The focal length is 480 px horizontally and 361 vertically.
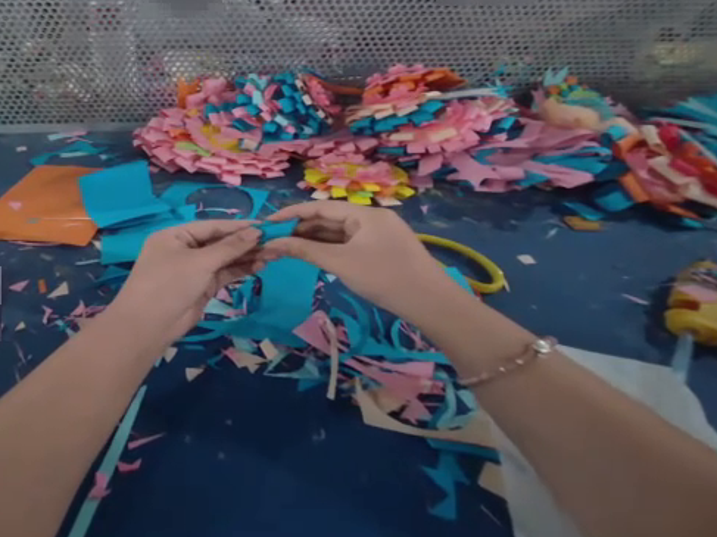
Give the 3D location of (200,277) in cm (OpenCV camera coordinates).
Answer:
(-9.1, 1.0, 28.4)

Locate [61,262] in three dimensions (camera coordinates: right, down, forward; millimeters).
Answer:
(-244, 3, 365)

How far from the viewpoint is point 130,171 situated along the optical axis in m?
0.42

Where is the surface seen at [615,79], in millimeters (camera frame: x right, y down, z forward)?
(386, -390, 837)

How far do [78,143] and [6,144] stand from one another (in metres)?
0.10

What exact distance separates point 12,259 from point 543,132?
586mm

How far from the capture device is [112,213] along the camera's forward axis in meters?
0.41

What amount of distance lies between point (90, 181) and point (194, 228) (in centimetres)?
18.9

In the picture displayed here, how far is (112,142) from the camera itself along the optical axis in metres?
0.54

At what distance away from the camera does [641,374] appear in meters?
0.41

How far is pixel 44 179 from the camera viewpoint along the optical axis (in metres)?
0.45

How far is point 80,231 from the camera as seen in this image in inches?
15.54

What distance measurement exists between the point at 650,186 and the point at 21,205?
0.63m

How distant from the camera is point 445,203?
55.0 cm

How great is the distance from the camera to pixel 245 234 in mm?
310

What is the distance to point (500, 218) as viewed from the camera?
549 millimetres
